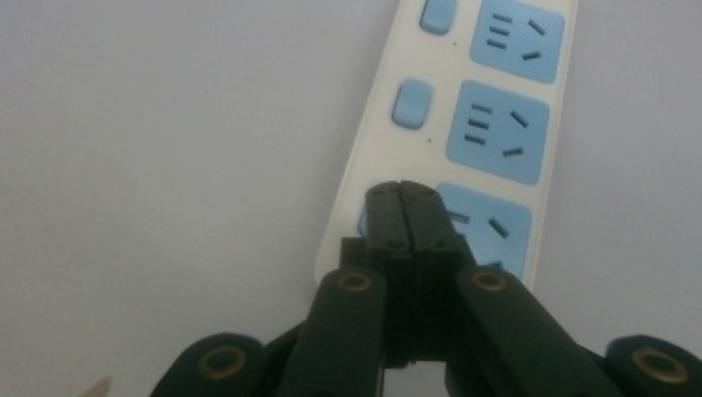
Input: What distance is the strip at (463, 104) from the camera at (cm)? Reply in plain English.
Output: Its depth is about 14.8 cm.
Input: How far would I have to move to get from the strip at (463, 104) to the spot at (392, 228) in a straight line (cm)? Reply in plain English.
Output: It's about 7.8 cm.
Input: How far from the camera would you say the spot at (405, 262) is (cm)? Reply in plain English.
Output: The camera is 8.1 cm from the spot at (405, 262).
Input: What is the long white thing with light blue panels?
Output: A power strip
Input: In three-dimensional space, how far apart are the spot at (652, 98) and the spot at (405, 262) (cm)? Reply in plain English.
Output: 18.0 cm or so.
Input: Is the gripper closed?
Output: Yes, its fingers are together.
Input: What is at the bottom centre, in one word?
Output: Gripper
